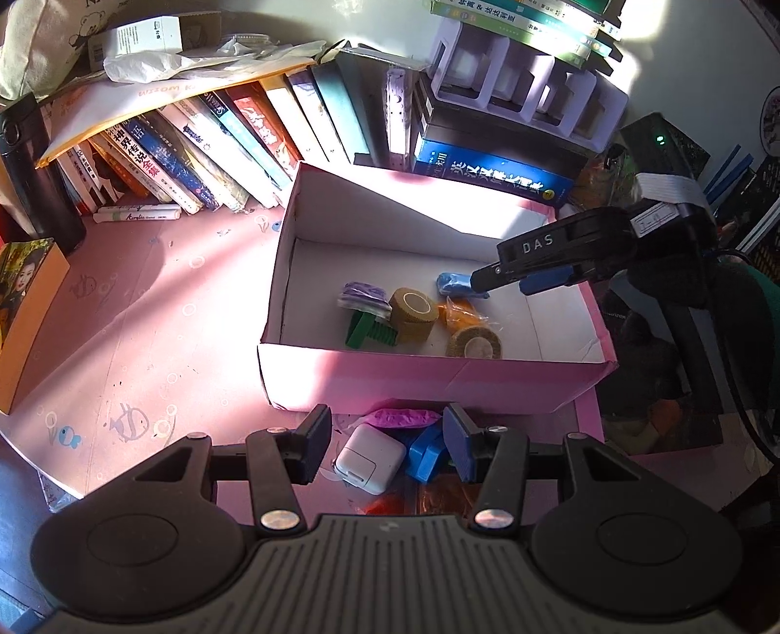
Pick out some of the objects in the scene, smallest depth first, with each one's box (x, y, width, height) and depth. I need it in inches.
purple plastic packet: [354, 409, 87, 20]; 10.7 in
book: [431, 0, 159, 69]; 11.2 in
book: [106, 125, 96, 89]; 11.5 in
book: [90, 132, 82, 71]; 11.7 in
book: [287, 69, 63, 94]; 12.0 in
book: [121, 118, 99, 93]; 12.0 in
book: [199, 91, 93, 98]; 12.1 in
book: [311, 60, 58, 103]; 12.1 in
book: [159, 99, 119, 109]; 12.2 in
book: [259, 76, 69, 88]; 12.4 in
book: [226, 84, 76, 94]; 12.4 in
tape roll: [446, 326, 56, 33]; 13.0 in
tape roll: [390, 287, 49, 56]; 13.1 in
book: [89, 138, 61, 59]; 14.7 in
blue plastic packet: [437, 272, 52, 27]; 14.8 in
book: [141, 111, 108, 101]; 15.3 in
pink cardboard box: [258, 163, 358, 251]; 15.7 in

